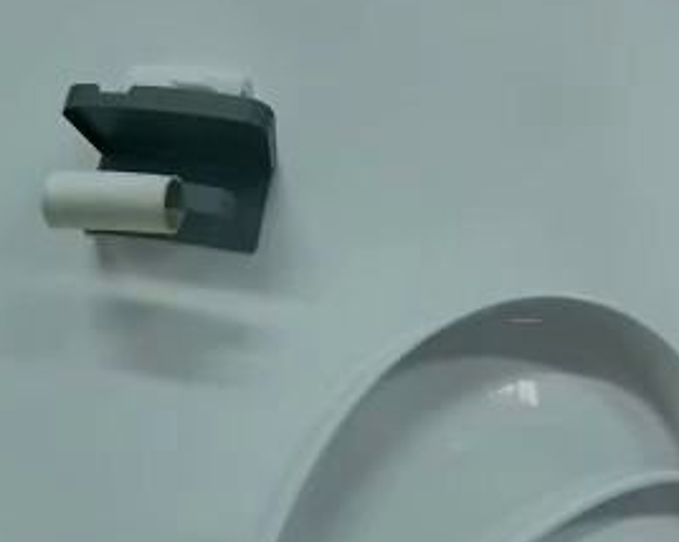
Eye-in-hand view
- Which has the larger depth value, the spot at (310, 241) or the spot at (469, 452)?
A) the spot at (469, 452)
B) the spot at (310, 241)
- B
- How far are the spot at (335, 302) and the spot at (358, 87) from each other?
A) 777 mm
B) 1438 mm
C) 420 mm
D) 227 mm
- D
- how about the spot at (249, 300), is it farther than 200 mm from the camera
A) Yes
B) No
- A
